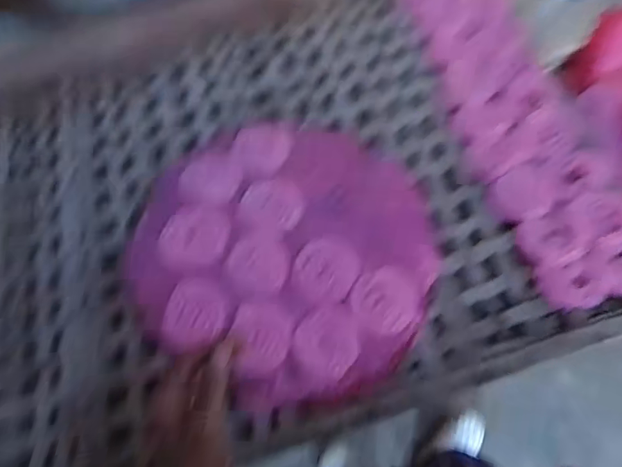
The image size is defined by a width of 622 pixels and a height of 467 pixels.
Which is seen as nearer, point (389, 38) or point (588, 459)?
point (389, 38)

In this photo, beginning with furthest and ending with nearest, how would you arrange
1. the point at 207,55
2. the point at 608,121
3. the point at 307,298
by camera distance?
the point at 608,121 → the point at 207,55 → the point at 307,298

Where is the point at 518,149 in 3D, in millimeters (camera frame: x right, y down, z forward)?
(268, -108, 610)

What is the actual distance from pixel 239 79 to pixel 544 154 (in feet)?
1.423

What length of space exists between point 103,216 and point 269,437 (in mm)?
356

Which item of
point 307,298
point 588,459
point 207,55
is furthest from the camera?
point 588,459

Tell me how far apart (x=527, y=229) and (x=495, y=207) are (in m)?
0.047

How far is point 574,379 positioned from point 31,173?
1.436 meters

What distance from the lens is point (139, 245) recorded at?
586mm

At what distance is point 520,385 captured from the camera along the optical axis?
137.1 centimetres

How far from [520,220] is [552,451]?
1.065m

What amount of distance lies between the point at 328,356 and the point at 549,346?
238 mm

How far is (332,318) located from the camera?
529 mm

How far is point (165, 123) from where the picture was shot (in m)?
0.683

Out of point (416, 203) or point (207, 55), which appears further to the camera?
point (207, 55)

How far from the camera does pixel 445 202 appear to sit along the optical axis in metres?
0.616

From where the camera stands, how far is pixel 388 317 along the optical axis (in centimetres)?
52.8

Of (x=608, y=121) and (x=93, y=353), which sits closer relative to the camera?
(x=93, y=353)

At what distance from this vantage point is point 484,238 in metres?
0.594

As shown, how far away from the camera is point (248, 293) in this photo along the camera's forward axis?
1.779ft

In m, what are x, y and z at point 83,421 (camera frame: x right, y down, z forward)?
(-0.249, 0.205, 0.517)

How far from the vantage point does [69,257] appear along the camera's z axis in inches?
23.83

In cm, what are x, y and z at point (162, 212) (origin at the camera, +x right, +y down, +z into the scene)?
(-18.8, -2.6, 59.7)
